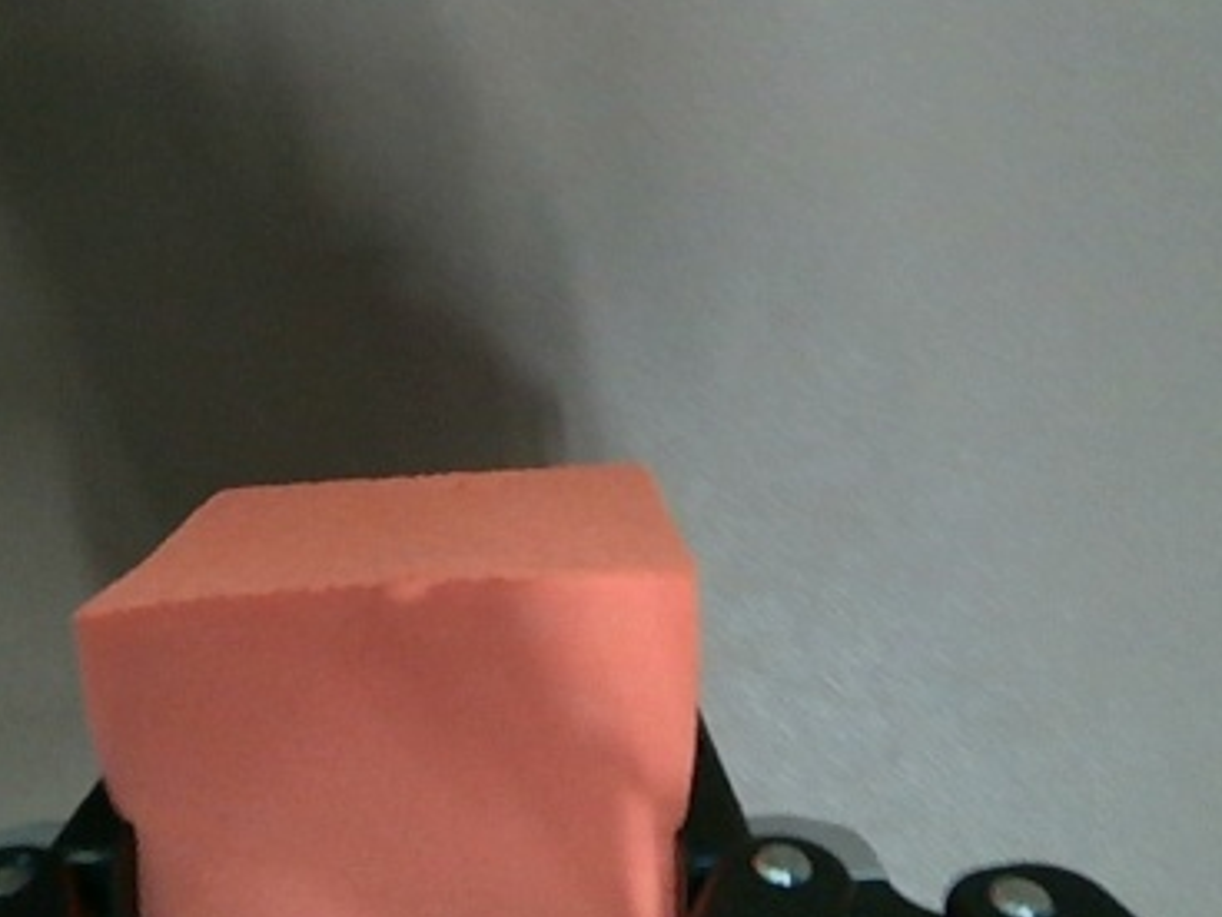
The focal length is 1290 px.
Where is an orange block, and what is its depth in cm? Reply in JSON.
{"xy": [390, 706], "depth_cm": 11.9}
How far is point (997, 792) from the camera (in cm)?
21.3
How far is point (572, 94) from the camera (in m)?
0.22
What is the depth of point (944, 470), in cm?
21.6
